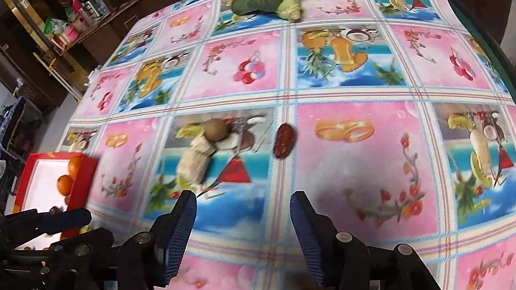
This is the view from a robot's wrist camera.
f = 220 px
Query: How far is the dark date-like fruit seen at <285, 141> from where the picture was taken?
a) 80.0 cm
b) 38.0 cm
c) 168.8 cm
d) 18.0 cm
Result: d
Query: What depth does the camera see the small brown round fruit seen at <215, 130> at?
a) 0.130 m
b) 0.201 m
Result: b
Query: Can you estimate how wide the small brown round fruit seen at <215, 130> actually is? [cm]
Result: 2.3 cm
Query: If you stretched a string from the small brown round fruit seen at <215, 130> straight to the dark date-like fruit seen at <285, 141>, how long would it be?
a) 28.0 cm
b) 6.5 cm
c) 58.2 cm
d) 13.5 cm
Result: b
